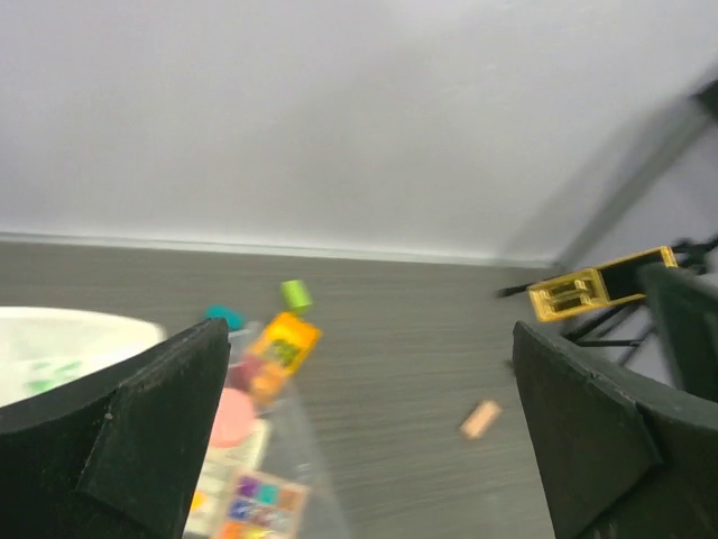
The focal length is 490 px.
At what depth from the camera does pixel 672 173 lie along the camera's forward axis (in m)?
0.87

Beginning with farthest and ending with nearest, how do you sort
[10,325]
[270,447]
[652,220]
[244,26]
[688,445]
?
[652,220] → [244,26] → [270,447] → [10,325] → [688,445]

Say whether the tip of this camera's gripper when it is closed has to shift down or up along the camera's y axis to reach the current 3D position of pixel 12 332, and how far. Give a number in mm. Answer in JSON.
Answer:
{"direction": "down", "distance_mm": 29}

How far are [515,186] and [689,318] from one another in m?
0.68

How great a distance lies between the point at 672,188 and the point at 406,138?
52.9cm

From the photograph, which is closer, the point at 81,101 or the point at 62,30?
the point at 62,30

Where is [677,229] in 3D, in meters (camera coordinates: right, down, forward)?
(0.588, -0.074, 0.866)

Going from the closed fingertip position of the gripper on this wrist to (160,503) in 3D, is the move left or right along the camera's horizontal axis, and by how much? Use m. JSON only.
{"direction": "left", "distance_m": 0.046}

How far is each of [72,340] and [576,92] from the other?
2.442 ft

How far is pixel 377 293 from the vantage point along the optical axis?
84.4 centimetres

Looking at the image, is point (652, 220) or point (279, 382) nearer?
point (279, 382)

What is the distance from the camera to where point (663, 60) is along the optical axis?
0.73 metres

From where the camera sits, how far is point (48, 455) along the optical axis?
0.225 feet

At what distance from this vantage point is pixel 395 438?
2.225 feet

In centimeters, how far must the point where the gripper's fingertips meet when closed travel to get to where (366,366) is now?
60.6

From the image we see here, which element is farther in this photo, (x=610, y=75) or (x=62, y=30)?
(x=610, y=75)

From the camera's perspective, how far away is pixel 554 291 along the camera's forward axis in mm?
265

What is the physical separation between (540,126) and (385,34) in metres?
0.32

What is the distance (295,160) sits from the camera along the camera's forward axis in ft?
2.39

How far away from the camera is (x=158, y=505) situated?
10.3cm

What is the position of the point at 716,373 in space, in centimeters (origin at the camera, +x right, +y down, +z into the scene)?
(16.9, 4.9, 22.0)

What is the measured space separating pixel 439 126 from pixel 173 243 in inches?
17.96

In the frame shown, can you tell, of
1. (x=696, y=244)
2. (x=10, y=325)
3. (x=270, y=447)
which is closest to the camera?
(x=10, y=325)

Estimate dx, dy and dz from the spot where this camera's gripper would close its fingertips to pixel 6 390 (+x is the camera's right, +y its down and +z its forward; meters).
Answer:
(-0.268, 0.072, 0.221)

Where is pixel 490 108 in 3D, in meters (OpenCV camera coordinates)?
(0.201, -0.245, 0.731)

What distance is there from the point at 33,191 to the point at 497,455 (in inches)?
29.85

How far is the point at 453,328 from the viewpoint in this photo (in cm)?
84.8
